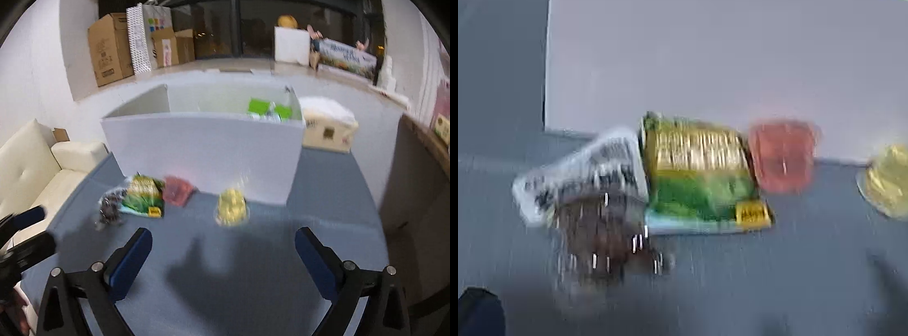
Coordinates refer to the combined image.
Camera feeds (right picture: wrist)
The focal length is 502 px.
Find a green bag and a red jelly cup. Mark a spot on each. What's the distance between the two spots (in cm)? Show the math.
Green bag: pixel (703, 178), depth: about 25.2 cm
Red jelly cup: pixel (784, 154), depth: about 27.9 cm
Difference across the image: about 4.7 cm
Depth difference = 27.9 - 25.2 = 2.7 cm
Distance = sqrt(difference across the image^2 + depth difference^2) = sqrt(4.7^2 + 2.7^2) = 5.4 cm
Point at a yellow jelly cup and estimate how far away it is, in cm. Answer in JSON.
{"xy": [898, 182], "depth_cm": 28.7}
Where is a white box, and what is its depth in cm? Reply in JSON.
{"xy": [772, 41], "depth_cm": 25.2}
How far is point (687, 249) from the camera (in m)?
0.24
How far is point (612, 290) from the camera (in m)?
0.21
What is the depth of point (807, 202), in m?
0.28
